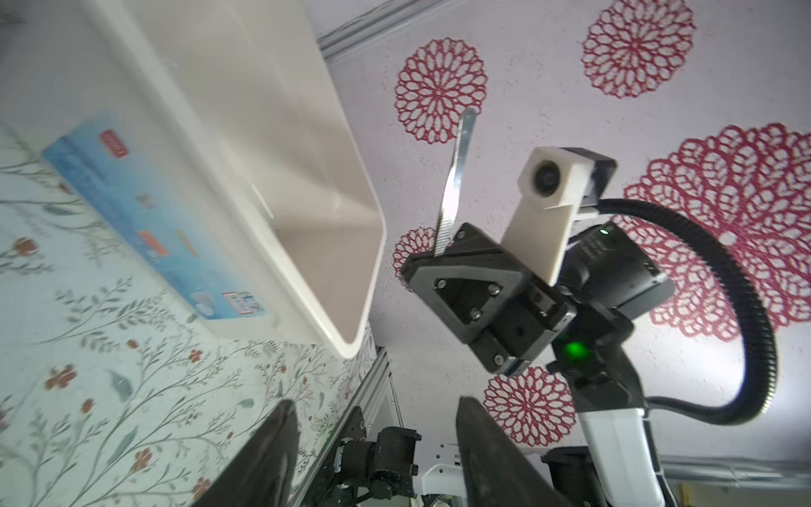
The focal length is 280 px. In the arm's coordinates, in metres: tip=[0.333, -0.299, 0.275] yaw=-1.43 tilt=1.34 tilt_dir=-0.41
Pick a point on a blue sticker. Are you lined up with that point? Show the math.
Blue sticker: pixel (91, 157)
Where the gripper would land if lowered straight down: (5, 421)
Error right in the image ≈ -0.048 m, ignoring height (the point only appears right of the landing spot because of the viewpoint)
Error up in the image ≈ 0.152 m
Image right, in the arm's axes = (cos(yaw), sin(yaw)) = (cos(-1.43), sin(-1.43)) = (0.140, -0.990)
Image up, in the arm's axes = (-sin(yaw), cos(yaw)) = (0.990, 0.140)
Move = error right × image right + error up × image up = -0.048 × (0.140, -0.990) + 0.152 × (0.990, 0.140) = (0.144, 0.069) m
New position = tip + move = (0.333, -0.299) + (0.144, 0.069) = (0.477, -0.230) m
Distance to move = √(0.144² + 0.069²) = 0.160 m
Lined up (within 0.02 m)? 0.160 ≥ 0.02, so no
